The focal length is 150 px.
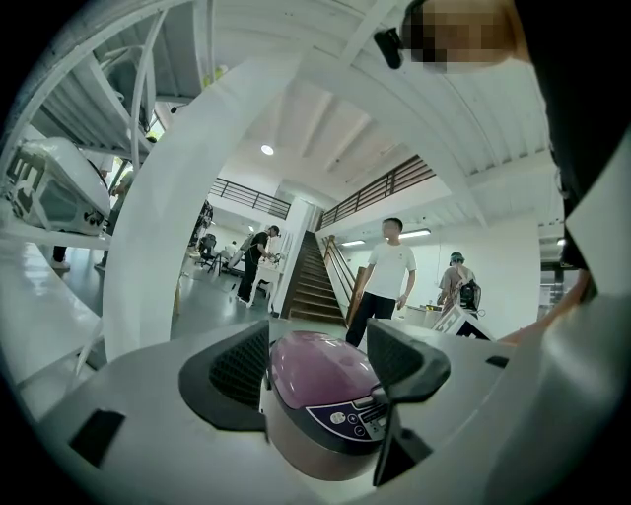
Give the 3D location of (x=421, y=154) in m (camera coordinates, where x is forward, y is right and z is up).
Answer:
(1.249, 1.109, 1.047)

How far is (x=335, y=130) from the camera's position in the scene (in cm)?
473.6

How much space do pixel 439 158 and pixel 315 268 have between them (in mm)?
3747

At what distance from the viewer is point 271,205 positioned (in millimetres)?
6307

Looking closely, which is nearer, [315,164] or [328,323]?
[328,323]

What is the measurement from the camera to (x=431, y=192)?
6.229ft

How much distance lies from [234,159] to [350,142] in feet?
16.373

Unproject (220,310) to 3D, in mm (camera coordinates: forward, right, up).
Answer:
(1880, -1458, -879)

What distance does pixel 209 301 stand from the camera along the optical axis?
2.003 metres

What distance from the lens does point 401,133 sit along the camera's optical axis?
1126 mm

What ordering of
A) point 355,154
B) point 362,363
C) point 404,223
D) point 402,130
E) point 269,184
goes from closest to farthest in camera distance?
1. point 362,363
2. point 402,130
3. point 404,223
4. point 355,154
5. point 269,184

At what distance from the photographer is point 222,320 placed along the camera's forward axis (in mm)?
1635

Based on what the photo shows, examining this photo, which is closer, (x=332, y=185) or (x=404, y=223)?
(x=404, y=223)

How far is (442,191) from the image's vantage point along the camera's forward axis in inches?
67.72

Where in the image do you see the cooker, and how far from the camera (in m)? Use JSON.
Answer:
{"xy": [315, 365], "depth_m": 0.244}

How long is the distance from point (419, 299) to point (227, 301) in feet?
12.693

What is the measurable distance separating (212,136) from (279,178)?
680.3 centimetres

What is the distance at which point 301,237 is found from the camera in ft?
8.416
